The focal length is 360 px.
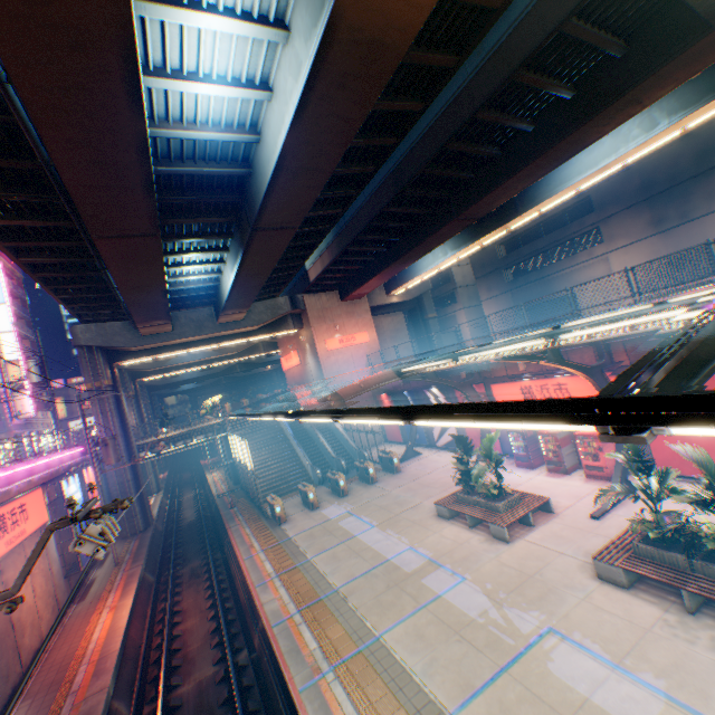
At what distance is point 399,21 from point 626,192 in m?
32.8

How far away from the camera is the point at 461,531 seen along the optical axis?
14.1 meters

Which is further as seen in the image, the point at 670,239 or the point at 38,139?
the point at 670,239

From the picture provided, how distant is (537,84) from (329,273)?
19.2 m

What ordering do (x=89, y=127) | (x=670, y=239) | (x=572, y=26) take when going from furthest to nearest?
(x=670, y=239)
(x=572, y=26)
(x=89, y=127)

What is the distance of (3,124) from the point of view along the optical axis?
8703mm

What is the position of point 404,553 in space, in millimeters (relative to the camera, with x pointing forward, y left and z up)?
(13594, -1805, -7455)

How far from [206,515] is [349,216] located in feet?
85.1

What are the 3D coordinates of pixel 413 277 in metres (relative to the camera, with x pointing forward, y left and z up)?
(32.31, -5.10, 7.22)

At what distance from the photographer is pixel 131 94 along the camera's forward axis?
24.1ft

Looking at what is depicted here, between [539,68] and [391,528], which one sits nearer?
[539,68]

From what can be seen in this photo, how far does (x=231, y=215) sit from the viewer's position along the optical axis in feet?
52.5

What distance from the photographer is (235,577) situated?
1786 cm

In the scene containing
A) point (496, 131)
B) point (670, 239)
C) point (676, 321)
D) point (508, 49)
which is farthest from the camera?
point (670, 239)

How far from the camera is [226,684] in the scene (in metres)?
11.2

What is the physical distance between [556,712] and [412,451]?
19508 mm

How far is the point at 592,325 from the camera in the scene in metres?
5.23

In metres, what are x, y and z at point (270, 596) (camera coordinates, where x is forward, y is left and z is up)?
(13.19, 3.19, -8.80)

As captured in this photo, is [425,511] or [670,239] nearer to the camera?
[425,511]

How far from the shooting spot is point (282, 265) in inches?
949

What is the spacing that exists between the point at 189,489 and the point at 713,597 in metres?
44.7

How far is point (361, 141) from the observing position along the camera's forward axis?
513 inches

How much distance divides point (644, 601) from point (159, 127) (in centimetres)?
1773
